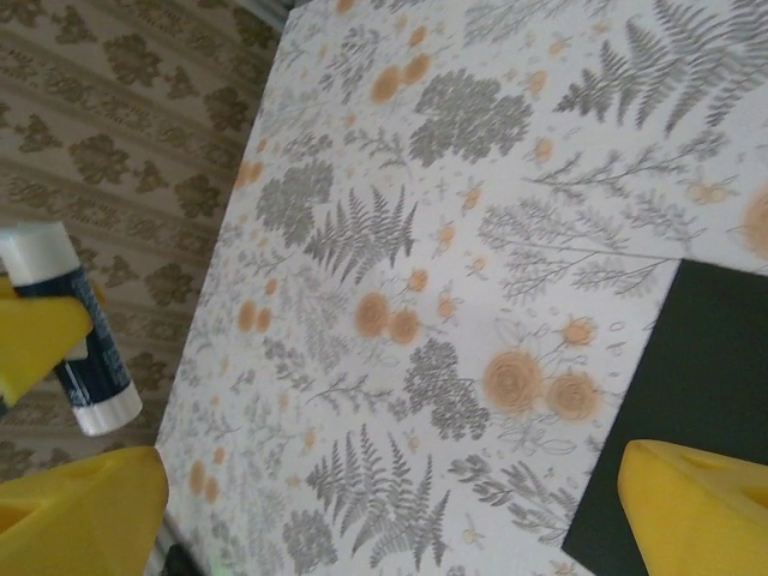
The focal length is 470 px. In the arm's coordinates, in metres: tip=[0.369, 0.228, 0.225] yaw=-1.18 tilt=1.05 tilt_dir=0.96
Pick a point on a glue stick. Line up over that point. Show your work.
Glue stick: at (100, 367)
Where the gripper would land: (673, 466)
Error right in the picture: about -0.152 m
Error up in the picture: about 0.042 m
Picture right, in the arm's axes = (cos(yaw), sin(yaw)) = (cos(-1.18), sin(-1.18)) = (0.381, -0.925)
Picture up, in the arm's axes = (-sin(yaw), cos(yaw)) = (0.925, 0.381)
Move = error right * picture right + error up * picture up = -0.152 * (0.381, -0.925) + 0.042 * (0.925, 0.381) = (-0.019, 0.157) m
Target = tip + move = (0.369, 0.228) + (-0.019, 0.157) = (0.350, 0.385) m
Distance to move = sqrt((-0.019)^2 + 0.157^2) = 0.158 m
Lined up before the move (within 0.02 m)? 0.158 >= 0.02, so no
